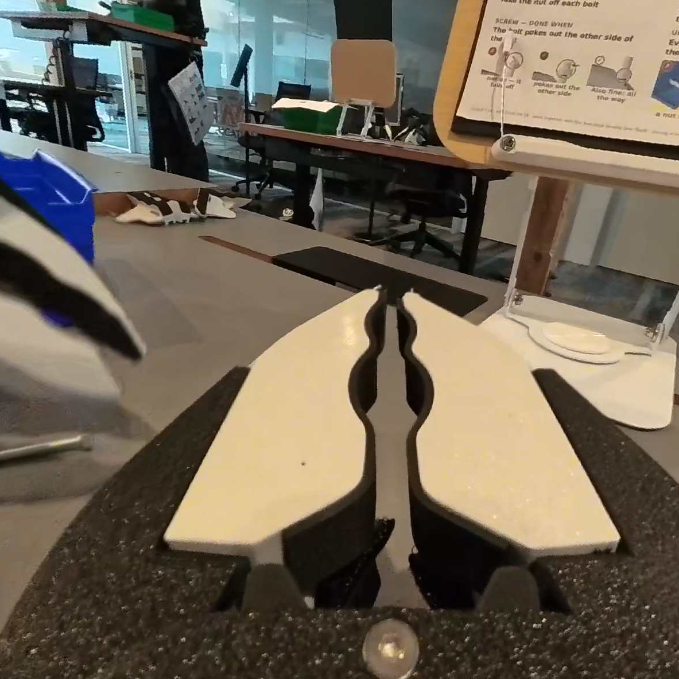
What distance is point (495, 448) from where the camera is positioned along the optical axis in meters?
0.07

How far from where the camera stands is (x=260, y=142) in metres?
3.91

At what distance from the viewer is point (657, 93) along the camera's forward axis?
312mm

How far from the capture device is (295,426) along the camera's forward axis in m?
0.08

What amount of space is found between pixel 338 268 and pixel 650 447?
1.248ft

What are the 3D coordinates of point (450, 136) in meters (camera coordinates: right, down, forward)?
(0.100, -0.176, 0.387)

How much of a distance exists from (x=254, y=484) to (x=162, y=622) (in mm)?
21

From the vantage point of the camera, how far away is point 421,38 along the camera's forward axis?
3735 mm

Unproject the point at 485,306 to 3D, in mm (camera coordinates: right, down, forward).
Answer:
(165, -38, 489)

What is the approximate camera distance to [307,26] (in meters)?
4.38

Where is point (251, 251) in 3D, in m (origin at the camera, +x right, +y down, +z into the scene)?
(-0.105, -0.114, 0.602)

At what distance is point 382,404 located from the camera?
30.8 cm

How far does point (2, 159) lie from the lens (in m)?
0.47

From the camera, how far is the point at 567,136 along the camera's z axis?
34.3 cm
